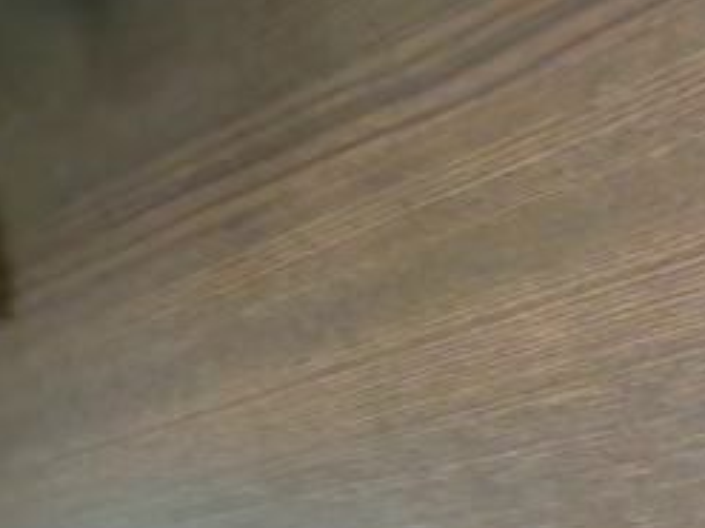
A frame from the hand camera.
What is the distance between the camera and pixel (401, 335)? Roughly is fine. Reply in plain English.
The estimated depth of pixel (401, 335) from the camera is 339 mm.
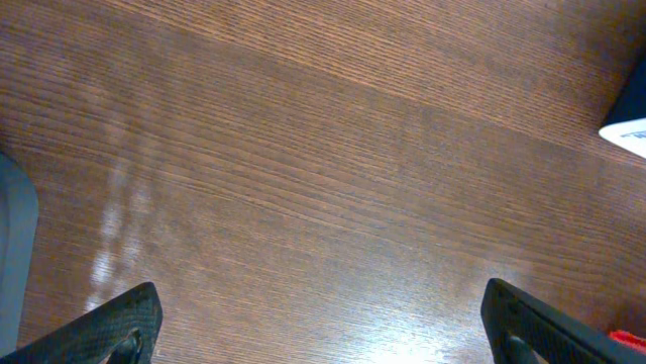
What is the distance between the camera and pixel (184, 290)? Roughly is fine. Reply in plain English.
The estimated depth of pixel (184, 290) from the camera is 245 mm.
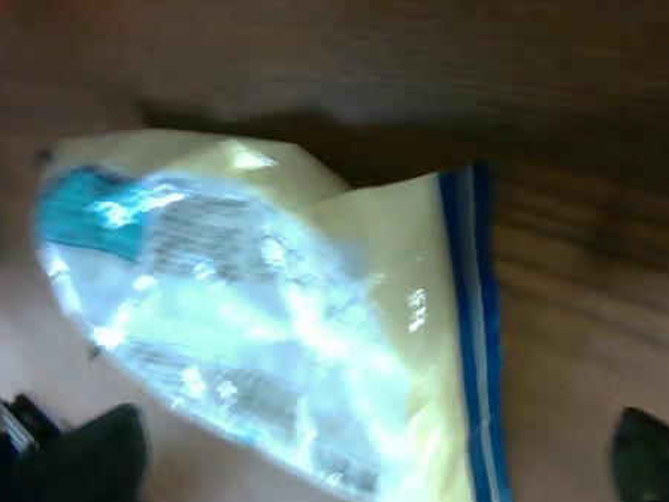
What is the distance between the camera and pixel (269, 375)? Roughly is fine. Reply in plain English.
The estimated depth of pixel (269, 375) from the camera is 172 mm.
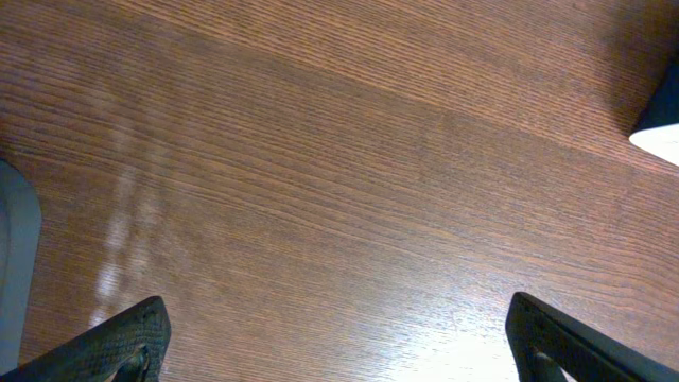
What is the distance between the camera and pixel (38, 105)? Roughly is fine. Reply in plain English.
The estimated depth of pixel (38, 105) from the camera is 218 mm.
